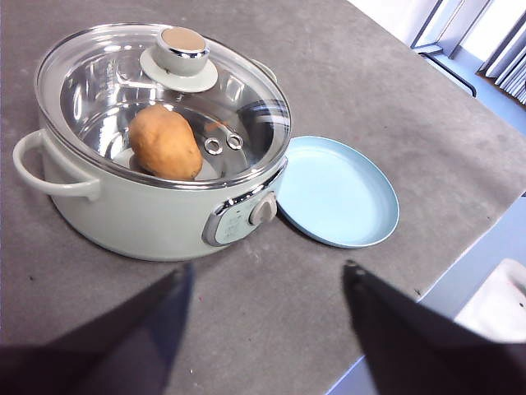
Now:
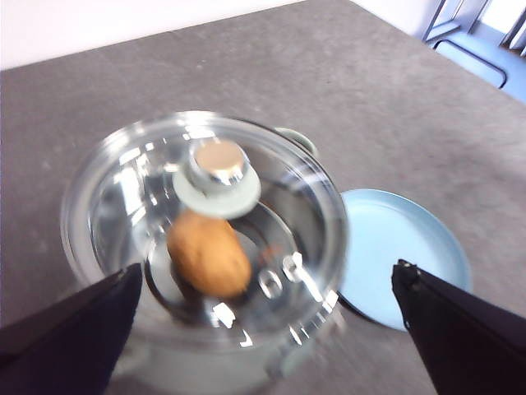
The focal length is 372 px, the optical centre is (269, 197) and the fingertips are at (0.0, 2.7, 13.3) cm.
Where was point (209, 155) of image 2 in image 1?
[175, 37]
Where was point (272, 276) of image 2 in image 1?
[215, 141]
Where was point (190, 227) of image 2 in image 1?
[152, 116]
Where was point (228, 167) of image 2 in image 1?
[190, 49]
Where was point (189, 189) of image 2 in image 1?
[153, 66]
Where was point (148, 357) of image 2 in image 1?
[99, 191]
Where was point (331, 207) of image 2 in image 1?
[280, 118]
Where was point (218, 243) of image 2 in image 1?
[175, 130]
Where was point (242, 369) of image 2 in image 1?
[179, 221]
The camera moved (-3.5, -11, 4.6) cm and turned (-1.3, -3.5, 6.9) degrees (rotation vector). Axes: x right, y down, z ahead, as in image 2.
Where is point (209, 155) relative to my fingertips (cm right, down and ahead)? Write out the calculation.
In image 1: (175, 37)
Lens distortion: small
Corrected for the turn = (175, 37) rotated by (1.3, 3.5, -6.9) degrees = (179, 40)
Shift in y = 40 - 155 = -115 px
Pixels from centre = 40 - 197 = -157 px
Depth = (focal length * move down - pixels from centre * move ahead) / shift = (372 * (-11) - (-157) * 4.6) / (-115) = (-4092 - (-722.2)) / (-115) = -3369.8 / (-115) = 29.3 cm
Right of the camera: about -4.6 cm
Down from the camera: about -3.4 cm
Offset = (right, down, depth) - fingertips = (-4.6, -3.4, 29.3) - (0.0, 2.7, 13.3) = (-4.6, -6.1, 16.0) cm
Would the fingertips close on that exact spot? no
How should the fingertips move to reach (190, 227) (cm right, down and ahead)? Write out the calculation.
In image 1: (152, 116)
Lens distortion: small
Corrected for the turn = (152, 116) rotated by (1.3, 3.5, -6.9) degrees = (167, 122)
Shift in y = 122 - 227 = -105 px
Pixels from centre = 122 - 197 = -75 px
Depth = (focal length * move down - pixels from centre * move ahead) / shift = (372 * (-11) - (-75) * 4.6) / (-105) = (-4092 - (-345)) / (-105) = -3747 / (-105) = 35.7 cm
Right of the camera = (x - centre x) * depth / focal length = (190 - 269) * 35.7 / 372 = -7.6 cm
Down from the camera = (y - centre y) * depth / focal length = (227 - 197) * 35.7 / 372 = 2.9 cm
Offset = (right, down, depth) - fingertips = (-7.6, 2.9, 35.7) - (0.0, 2.7, 13.3) = (-7.6, 0.2, 22.4) cm
Would the fingertips close on that exact spot? no
